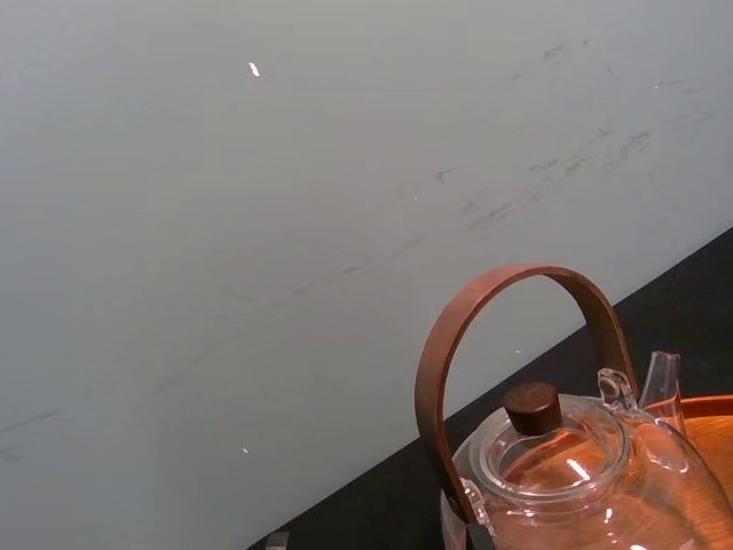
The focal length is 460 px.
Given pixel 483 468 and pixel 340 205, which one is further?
pixel 340 205

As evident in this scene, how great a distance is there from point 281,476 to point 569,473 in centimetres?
32.7

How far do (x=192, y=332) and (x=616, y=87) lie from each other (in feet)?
1.561

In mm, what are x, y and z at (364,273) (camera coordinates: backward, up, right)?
(-422, 2, -5)

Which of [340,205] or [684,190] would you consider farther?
[684,190]

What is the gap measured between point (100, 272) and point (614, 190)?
1.648 ft

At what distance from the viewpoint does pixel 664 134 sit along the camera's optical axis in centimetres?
48.8

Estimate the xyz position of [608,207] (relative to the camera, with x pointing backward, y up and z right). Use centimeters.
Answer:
(-48.5, 7.2, 25.6)

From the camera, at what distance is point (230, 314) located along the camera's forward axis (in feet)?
1.303

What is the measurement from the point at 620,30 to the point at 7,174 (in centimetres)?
55.7

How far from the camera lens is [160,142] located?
359mm

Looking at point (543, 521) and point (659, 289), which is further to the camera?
point (659, 289)

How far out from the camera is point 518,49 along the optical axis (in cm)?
42.2

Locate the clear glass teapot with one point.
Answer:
[573, 482]

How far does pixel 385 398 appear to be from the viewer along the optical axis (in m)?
0.452

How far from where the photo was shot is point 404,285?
43.5cm

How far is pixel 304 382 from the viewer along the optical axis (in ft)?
1.401

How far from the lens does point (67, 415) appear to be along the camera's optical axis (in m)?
0.381
